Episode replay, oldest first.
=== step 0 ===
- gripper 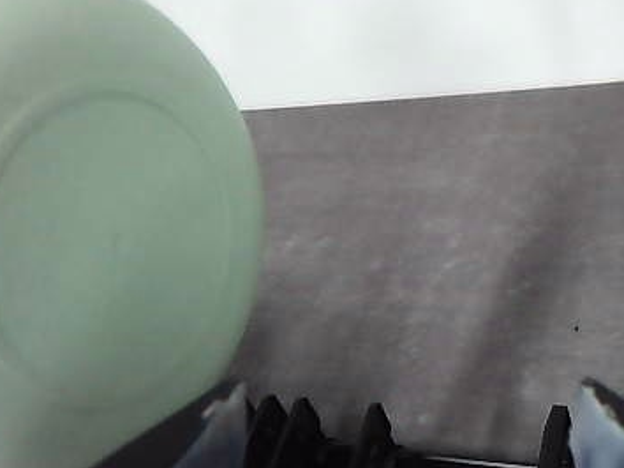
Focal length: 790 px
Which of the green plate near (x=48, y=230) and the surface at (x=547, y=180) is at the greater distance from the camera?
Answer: The surface at (x=547, y=180).
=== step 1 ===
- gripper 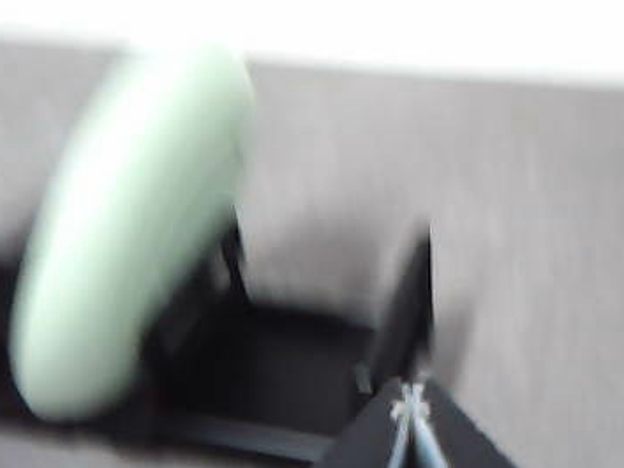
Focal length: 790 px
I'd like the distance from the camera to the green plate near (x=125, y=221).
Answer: 12.6 inches.
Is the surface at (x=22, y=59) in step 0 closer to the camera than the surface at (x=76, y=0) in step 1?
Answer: Yes.
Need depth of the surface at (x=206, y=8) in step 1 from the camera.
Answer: 33.8 inches.
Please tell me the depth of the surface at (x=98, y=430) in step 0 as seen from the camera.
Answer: 11.0 inches.
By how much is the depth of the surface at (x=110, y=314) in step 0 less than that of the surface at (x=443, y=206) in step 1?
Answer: 11.8 inches.
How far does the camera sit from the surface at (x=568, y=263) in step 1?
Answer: 20.1 inches.
